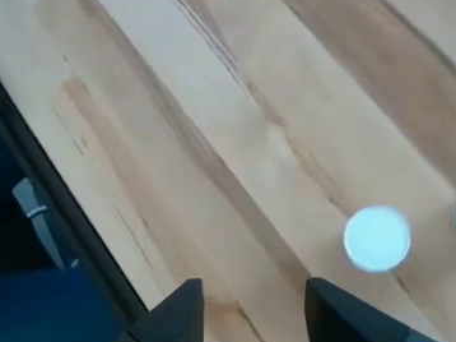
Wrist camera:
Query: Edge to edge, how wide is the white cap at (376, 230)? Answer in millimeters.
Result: about 26 mm
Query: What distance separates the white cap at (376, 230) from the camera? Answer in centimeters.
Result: about 17.1 cm
